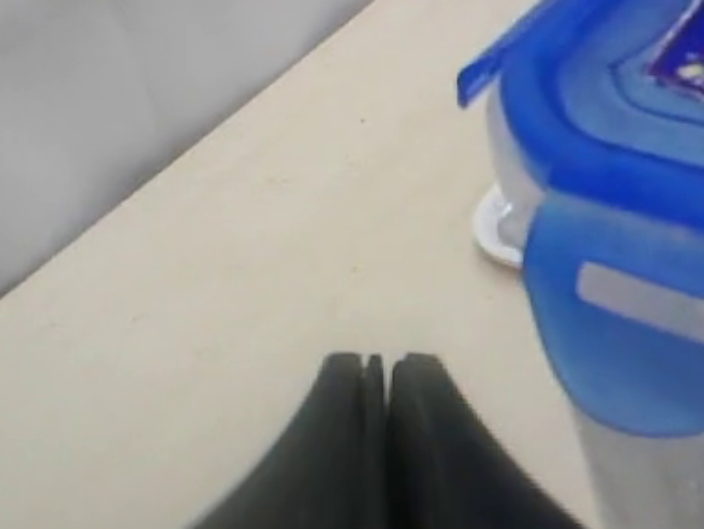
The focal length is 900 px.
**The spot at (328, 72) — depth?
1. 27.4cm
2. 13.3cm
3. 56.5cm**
3. 56.5cm

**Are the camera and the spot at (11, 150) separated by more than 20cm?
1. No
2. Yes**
2. Yes

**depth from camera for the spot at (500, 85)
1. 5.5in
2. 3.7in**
1. 5.5in

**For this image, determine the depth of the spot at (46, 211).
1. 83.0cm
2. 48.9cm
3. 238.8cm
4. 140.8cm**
2. 48.9cm

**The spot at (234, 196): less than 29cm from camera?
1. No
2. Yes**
1. No

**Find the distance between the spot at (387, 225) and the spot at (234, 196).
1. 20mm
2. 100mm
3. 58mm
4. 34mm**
2. 100mm

